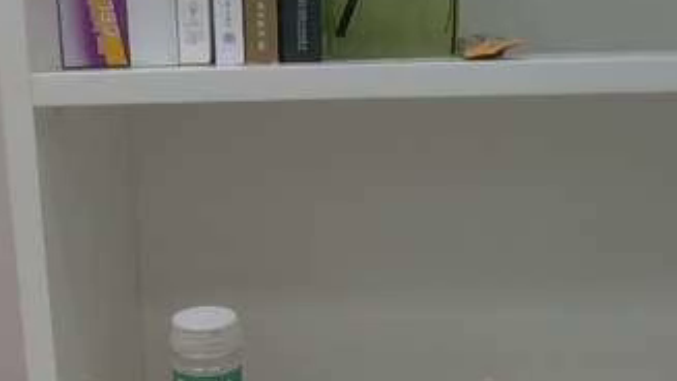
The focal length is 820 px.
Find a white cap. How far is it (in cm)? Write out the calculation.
Location: (203, 332)
Edges: (170, 332), (241, 332)
Size in pixels = 241 − 170 = 71 px
Real size ≈ 4.1 cm
Distance = focal length × real size ÷ size in pixels = 820 × 4.1 ÷ 71 = 47.4 cm
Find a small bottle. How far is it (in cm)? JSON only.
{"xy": [394, 7], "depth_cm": 54.0}
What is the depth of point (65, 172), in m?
0.514
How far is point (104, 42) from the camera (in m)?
0.505
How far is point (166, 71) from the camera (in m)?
0.446
